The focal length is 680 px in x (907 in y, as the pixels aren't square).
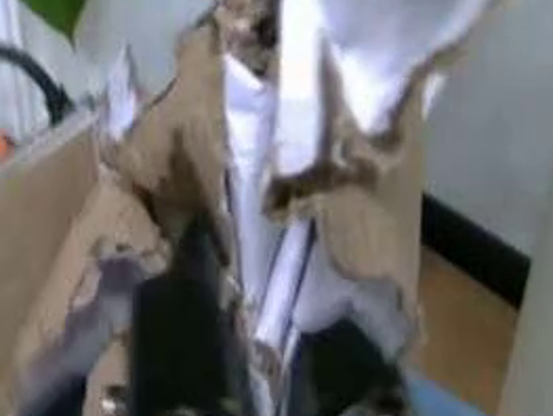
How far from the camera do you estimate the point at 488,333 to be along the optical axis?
3.168ft

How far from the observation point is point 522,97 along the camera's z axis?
0.958m

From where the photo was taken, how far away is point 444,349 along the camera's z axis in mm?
937

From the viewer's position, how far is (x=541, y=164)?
37.67 inches
